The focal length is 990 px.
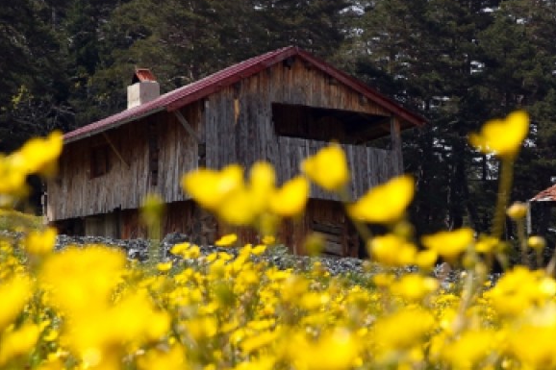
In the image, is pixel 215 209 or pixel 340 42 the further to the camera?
pixel 340 42

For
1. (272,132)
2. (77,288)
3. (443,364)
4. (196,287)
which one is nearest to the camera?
(77,288)

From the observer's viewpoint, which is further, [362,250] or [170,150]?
[362,250]

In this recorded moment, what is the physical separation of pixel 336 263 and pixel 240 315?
1019 centimetres

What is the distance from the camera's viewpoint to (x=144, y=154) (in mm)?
24302

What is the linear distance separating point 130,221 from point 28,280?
21.1 m

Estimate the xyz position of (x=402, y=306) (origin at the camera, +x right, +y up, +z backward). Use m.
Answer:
(0.55, -0.53, -4.33)

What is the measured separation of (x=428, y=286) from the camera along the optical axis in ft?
6.20

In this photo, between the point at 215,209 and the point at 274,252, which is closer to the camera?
the point at 215,209

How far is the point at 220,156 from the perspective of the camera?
22.3 m

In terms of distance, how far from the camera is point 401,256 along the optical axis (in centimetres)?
173

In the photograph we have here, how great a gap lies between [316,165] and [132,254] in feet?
38.1

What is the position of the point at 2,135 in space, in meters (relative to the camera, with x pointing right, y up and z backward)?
(-9.65, 1.75, -34.97)

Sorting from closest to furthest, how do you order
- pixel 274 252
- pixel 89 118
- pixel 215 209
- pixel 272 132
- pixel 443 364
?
pixel 215 209, pixel 443 364, pixel 274 252, pixel 272 132, pixel 89 118

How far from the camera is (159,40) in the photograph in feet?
121

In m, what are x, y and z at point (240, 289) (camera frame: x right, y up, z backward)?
(-0.14, -0.39, -3.69)

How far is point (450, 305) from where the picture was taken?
4645mm

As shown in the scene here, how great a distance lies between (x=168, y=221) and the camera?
24336mm

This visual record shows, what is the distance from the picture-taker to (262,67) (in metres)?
22.7

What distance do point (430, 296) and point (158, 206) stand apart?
7.46 ft

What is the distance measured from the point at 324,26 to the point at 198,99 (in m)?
20.8

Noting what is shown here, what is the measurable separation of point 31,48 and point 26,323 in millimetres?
36718

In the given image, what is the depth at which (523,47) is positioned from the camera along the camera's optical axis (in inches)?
1664
